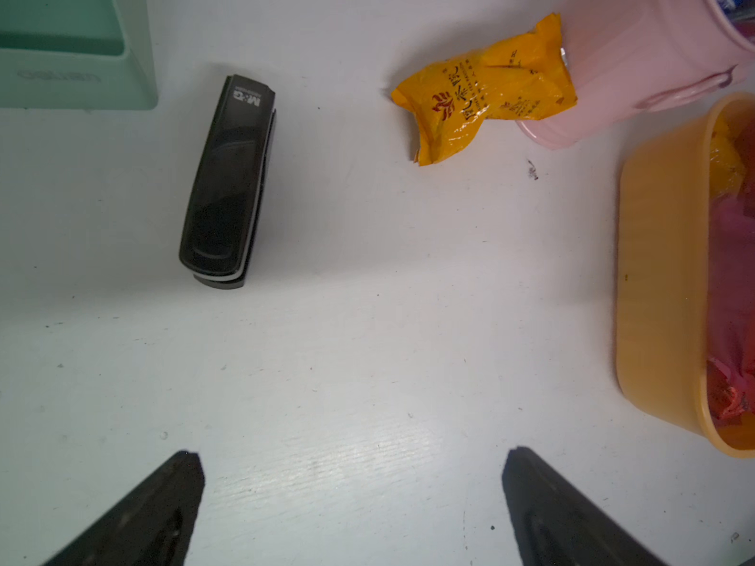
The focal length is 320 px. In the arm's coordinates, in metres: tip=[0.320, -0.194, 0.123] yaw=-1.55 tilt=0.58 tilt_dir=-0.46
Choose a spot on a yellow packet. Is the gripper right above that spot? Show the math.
Yellow packet: at (508, 80)
Going straight down, the gripper lands at: (305, 374)
Error right in the picture ~ 0.116 m
Error up in the picture ~ 0.168 m
Picture right, in the arm's axes = (cos(yaw), sin(yaw)) = (cos(-1.55), sin(-1.55)) = (0.021, -1.000)
Picture up, in the arm's axes = (-sin(yaw), cos(yaw)) = (1.000, 0.021)
Move = error right * picture right + error up * picture up = 0.116 * (0.021, -1.000) + 0.168 * (1.000, 0.021) = (0.170, -0.112) m
New position = tip + move = (0.320, -0.194) + (0.170, -0.112) = (0.490, -0.306) m
Length of the move = sqrt(0.170**2 + (-0.112)**2) = 0.204 m
Lined up (within 0.02 m)? 0.204 >= 0.02, so no
